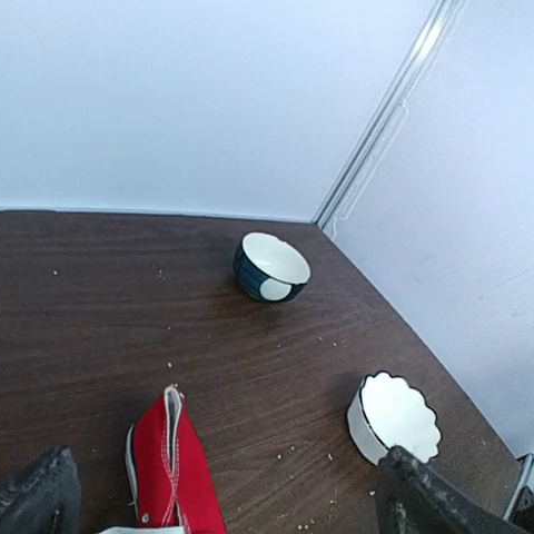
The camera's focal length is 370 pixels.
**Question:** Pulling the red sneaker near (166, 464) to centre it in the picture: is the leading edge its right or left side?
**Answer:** right

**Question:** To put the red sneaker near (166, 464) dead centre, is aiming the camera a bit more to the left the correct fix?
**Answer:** yes

